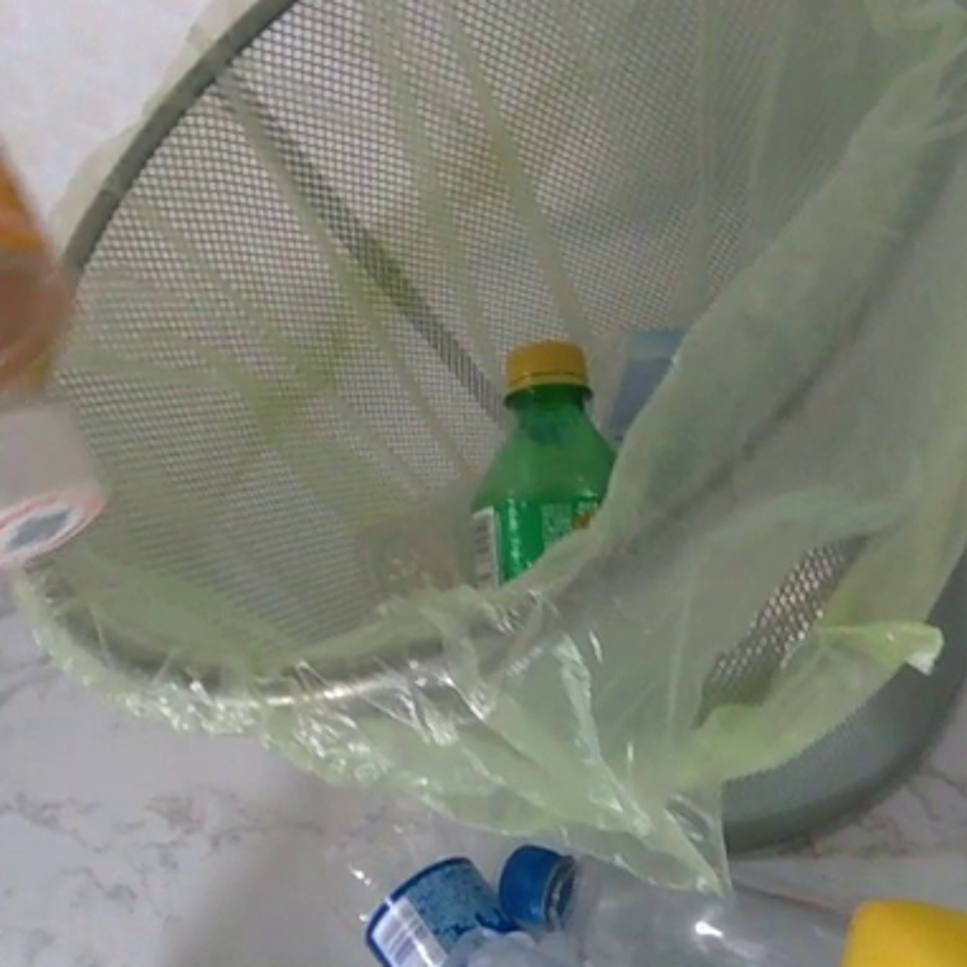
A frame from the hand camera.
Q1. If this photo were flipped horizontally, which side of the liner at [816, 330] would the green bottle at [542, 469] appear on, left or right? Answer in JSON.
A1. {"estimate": "right"}

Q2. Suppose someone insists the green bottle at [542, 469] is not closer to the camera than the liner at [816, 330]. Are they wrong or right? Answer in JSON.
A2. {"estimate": "right"}

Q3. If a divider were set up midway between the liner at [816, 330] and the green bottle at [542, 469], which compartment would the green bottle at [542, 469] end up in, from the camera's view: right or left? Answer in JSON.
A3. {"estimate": "left"}

